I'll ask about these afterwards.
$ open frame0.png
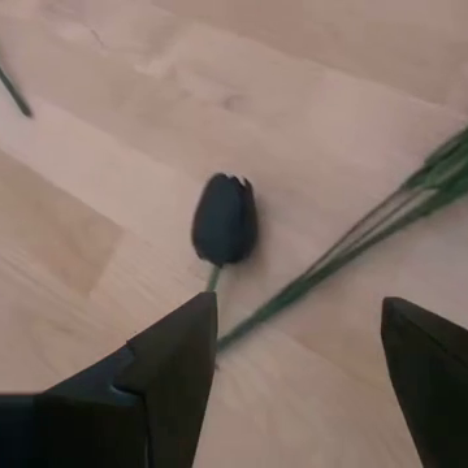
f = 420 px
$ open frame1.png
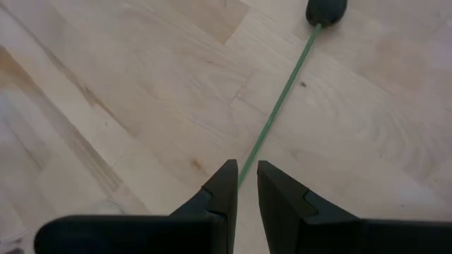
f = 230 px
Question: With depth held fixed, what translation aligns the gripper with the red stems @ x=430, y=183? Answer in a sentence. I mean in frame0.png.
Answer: To line the gripper up with the red stems @ x=430, y=183, it should move 7.0cm right and 0.9cm up.

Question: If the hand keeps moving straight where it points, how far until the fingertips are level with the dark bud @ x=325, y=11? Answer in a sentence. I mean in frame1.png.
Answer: Ignoring sideways offset, the dark bud @ x=325, y=11 is ahead of the fingertips along the gripper's axis by 11.8cm.

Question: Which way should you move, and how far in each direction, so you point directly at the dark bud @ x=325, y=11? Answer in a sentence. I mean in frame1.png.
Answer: Lining the jaws up with the dark bud @ x=325, y=11 requires a translation of 7.3cm right and 8.1cm up.

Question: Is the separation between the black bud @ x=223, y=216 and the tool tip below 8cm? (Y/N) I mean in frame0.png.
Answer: N

